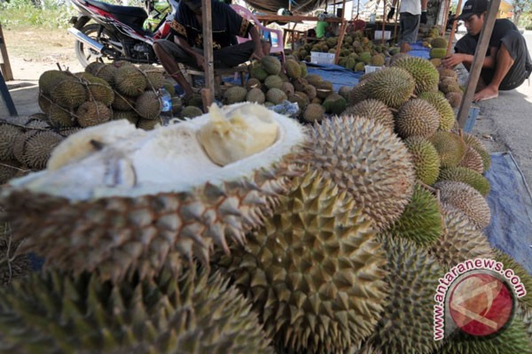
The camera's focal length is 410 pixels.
Input: Test: the plastic water bottle width greater than 0.1 m?
Output: nope
Input: Give me the range from the camera to the plastic water bottle. Answer in m. Answer in a sentence.
Output: The plastic water bottle lies at roughly 2.08 m from the camera.
